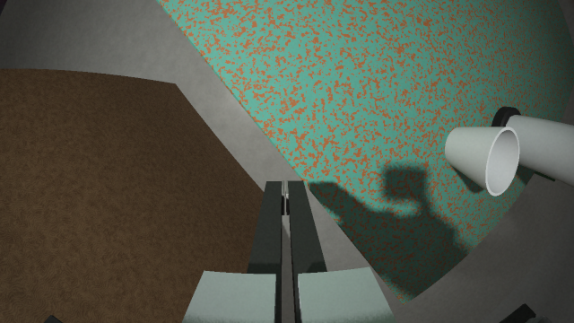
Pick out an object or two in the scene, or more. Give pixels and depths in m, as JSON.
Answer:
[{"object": "cup", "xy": [476, 152], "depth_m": 0.153}]

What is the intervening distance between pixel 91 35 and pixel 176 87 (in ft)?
3.030

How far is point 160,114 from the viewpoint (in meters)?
0.702

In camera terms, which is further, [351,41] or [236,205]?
[236,205]

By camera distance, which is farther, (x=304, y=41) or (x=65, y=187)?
(x=65, y=187)

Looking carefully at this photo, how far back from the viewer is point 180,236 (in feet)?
1.453

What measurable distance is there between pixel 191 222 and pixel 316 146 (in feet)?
1.452

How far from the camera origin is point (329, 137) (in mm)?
207

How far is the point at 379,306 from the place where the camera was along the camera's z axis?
0.038 m

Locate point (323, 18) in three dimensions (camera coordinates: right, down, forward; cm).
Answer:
(3.5, -13.9, 17.7)

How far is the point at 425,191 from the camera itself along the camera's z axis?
226 mm

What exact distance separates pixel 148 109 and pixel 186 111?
0.297 meters

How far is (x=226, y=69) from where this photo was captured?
0.618 ft

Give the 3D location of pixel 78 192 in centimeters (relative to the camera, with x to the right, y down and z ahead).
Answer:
(-37.0, 5.5, 25.6)

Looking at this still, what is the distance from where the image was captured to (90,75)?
1.355ft

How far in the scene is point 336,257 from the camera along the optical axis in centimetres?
130.5

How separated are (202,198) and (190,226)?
14.0 cm

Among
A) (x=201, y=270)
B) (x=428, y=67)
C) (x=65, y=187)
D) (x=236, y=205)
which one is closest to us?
(x=428, y=67)
